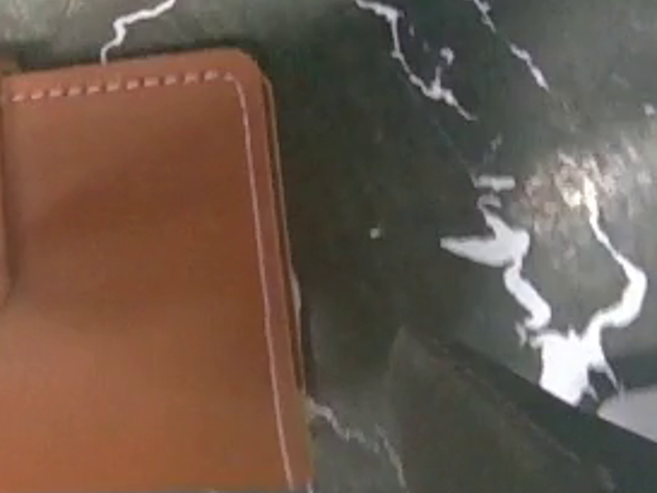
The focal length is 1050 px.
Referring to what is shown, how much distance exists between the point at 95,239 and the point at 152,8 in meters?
0.039

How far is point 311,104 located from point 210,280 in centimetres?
3.4

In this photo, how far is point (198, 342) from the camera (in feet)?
0.542

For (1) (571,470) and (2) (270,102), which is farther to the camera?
(2) (270,102)

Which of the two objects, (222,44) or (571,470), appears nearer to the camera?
(571,470)

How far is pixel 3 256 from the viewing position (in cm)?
15.7

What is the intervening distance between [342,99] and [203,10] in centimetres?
2.7

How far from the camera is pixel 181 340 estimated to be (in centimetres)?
16.5

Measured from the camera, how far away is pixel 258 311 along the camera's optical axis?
0.163 metres

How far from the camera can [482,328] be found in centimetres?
18.6

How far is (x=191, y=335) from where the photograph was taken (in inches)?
6.48

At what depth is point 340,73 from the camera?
169 mm

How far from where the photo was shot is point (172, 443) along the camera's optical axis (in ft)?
0.567

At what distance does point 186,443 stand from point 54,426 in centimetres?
2.3

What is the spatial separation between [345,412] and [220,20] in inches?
2.87

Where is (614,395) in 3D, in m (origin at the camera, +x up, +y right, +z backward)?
(-0.025, 0.047, -0.186)

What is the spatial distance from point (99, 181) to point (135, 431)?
0.044 m

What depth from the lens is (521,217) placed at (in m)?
0.178

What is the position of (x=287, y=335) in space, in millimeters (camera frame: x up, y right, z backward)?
(-14, -7, -166)

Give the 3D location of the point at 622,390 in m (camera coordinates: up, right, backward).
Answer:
(-0.024, 0.048, -0.186)
